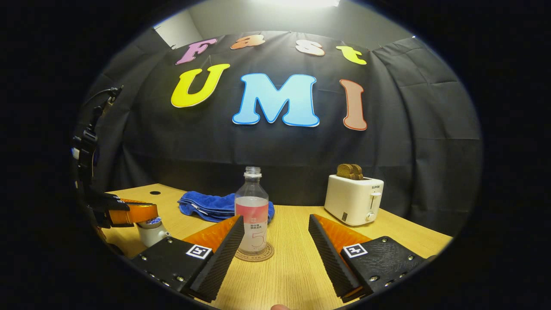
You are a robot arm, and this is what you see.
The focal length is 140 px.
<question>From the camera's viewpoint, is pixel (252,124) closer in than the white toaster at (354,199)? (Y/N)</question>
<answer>N</answer>
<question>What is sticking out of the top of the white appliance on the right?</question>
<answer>Something brown that looks like toast.</answer>
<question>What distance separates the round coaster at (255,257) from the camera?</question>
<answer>21.1 centimetres</answer>
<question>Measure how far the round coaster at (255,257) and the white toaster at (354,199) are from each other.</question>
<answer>31.1 centimetres</answer>
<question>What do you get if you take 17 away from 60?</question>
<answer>Taking 17 away from 60 leaves 43.</answer>
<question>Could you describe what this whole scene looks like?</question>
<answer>A fisheye view shows a gripper with two black and orange fingers reaching over a table. On it are a bottle with a pink and white label, a folded blue cloth, a white toaster and a small container on the left. Behind them, a black curtain carries colourful letters that spell "Fast UMI".</answer>
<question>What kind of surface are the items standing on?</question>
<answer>A light wooden table.</answer>
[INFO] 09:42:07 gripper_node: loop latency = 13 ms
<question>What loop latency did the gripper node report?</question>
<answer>The gripper node reported a loop latency of 13 ms.</answer>
